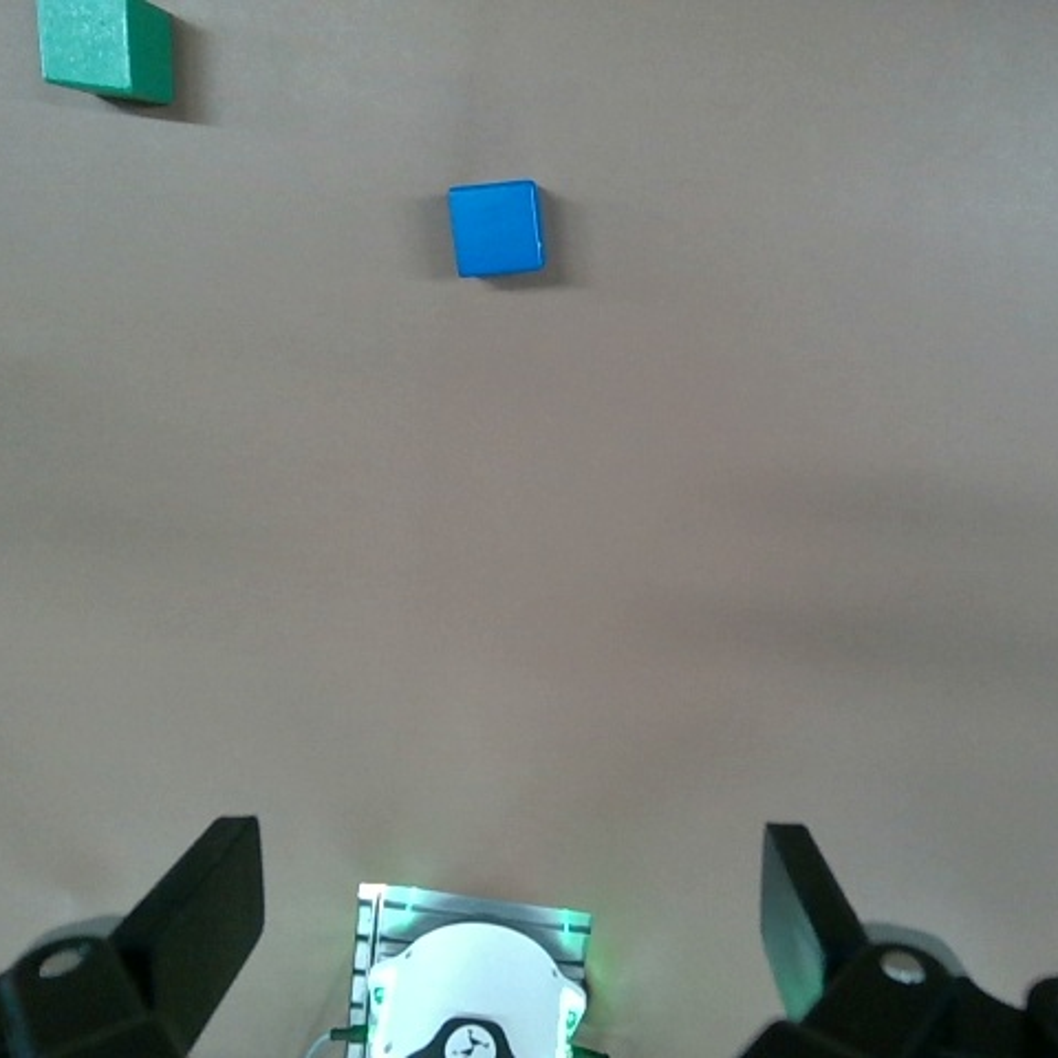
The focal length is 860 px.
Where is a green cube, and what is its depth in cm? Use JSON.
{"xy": [100, 45], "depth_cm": 45.5}
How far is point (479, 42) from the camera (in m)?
0.499
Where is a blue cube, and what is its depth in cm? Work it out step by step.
Location: (497, 230)
Edges: (492, 182), (501, 275)
Apparent size = sqrt((501 - 492)^2 + (275 - 182)^2) = 93 px
Actual size: about 5.0 cm
Depth = focal length * actual size / apparent size = 860 * 5.0 / 93 = 46.2 cm
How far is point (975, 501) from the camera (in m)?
0.591
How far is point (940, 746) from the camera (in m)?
0.658
